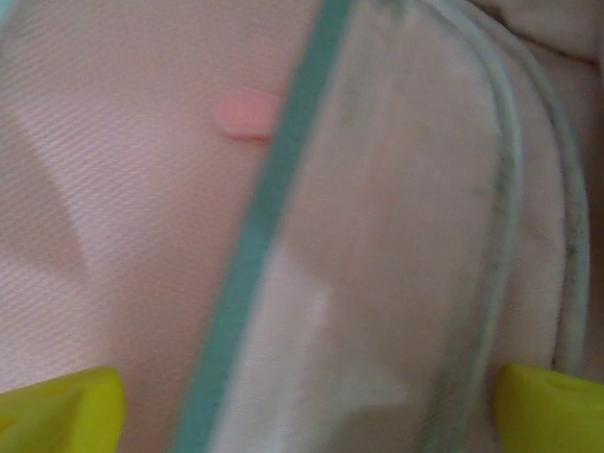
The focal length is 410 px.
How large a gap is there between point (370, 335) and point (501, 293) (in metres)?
0.032

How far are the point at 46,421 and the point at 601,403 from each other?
0.315 ft

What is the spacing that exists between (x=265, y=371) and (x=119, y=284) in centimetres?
3.9

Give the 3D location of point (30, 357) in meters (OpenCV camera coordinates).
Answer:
(-0.063, 0.030, 0.093)

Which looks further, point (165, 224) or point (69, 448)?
point (165, 224)

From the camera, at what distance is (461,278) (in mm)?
95

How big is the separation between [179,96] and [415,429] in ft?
0.320

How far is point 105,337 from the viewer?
93mm

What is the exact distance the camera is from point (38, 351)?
93 mm

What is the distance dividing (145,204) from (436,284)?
71mm

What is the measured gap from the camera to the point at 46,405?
7.2 cm

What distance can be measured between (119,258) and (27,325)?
0.026 metres

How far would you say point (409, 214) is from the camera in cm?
9.8

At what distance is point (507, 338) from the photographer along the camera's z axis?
95mm

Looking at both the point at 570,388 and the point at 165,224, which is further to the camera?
the point at 165,224

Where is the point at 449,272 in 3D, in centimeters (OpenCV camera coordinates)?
(3.4, 1.1, 9.6)

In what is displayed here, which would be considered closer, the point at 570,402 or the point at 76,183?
the point at 570,402

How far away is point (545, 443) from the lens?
7.5 cm

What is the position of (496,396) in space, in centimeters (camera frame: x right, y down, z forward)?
(4.5, 3.9, 9.3)

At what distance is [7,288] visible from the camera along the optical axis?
95 millimetres

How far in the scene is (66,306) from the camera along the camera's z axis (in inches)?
3.71
